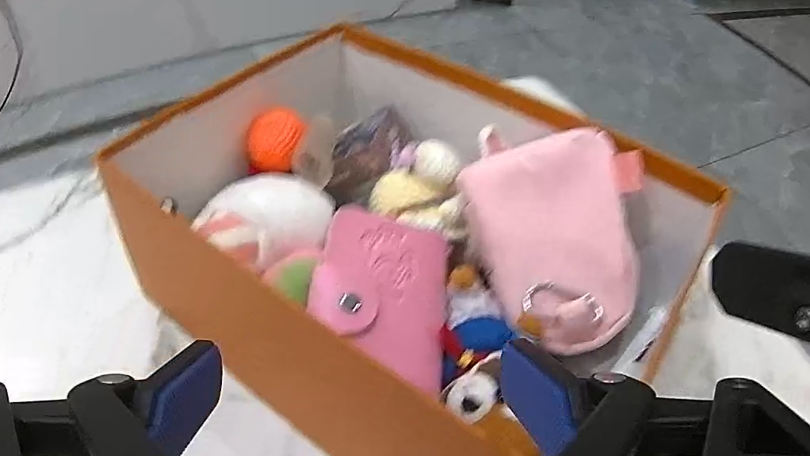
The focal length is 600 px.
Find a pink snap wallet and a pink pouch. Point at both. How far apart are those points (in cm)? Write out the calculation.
Pink snap wallet: at (381, 290), depth ≈ 29.1 cm
Pink pouch: at (552, 236), depth ≈ 30.3 cm
Gap across the image ≈ 9.4 cm
Depth gap = 30.3 - 29.1 = 1.2 cm
Straight-line distance = √(gap across the image² + depth gap²) = √(9.4² + 1.2²) = 9.5 cm
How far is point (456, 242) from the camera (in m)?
0.341
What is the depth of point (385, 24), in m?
1.570
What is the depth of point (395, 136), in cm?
39.2
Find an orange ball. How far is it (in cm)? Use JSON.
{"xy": [277, 136], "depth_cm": 37.7}
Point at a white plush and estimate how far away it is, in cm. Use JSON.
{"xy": [266, 211], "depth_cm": 33.7}
